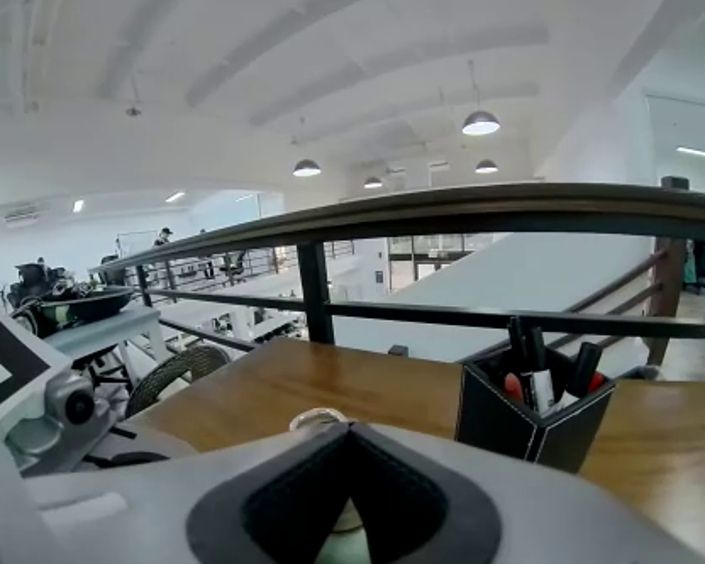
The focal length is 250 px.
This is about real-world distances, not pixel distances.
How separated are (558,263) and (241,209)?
20.300ft

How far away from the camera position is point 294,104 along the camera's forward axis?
13.378ft

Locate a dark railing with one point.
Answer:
[522, 210]

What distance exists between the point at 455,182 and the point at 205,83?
5.288 meters

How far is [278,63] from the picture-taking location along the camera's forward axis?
3.042 m

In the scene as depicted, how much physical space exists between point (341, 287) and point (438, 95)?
594.4 cm

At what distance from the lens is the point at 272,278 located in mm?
5589

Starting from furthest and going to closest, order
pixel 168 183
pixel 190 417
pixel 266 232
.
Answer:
pixel 168 183
pixel 266 232
pixel 190 417

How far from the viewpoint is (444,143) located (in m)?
5.353

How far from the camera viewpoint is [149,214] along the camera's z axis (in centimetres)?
519.3

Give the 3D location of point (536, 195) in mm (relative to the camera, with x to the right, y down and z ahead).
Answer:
(285, -138, 344)

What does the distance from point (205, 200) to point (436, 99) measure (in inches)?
215.03

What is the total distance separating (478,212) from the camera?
0.393m

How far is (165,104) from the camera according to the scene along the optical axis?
3.207 meters

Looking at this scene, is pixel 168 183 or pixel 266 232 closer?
pixel 266 232

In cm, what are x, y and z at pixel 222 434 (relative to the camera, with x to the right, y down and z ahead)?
(-18.1, 21.2, 30.0)

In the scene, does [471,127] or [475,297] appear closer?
[475,297]

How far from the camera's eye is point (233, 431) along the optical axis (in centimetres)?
30.6

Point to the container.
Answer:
[341, 554]
